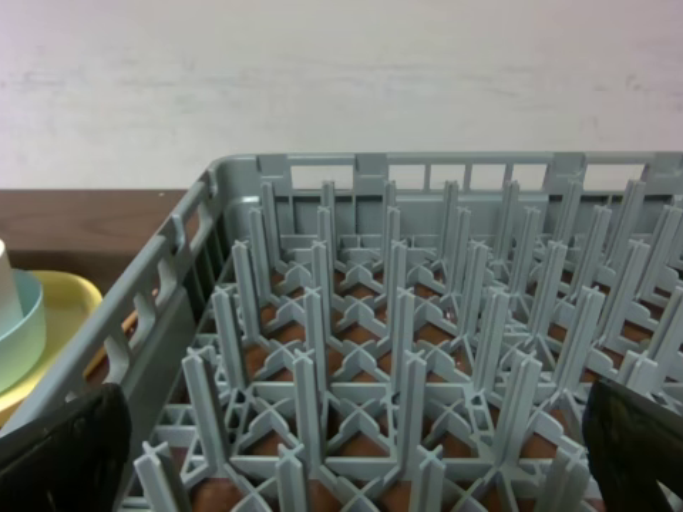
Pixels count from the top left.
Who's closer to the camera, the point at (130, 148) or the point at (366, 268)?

point at (366, 268)

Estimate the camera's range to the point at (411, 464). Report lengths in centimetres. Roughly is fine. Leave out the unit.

25

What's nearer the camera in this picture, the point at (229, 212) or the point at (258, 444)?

point at (258, 444)

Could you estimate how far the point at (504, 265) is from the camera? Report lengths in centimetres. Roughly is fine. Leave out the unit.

42

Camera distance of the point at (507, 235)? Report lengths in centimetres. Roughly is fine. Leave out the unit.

44

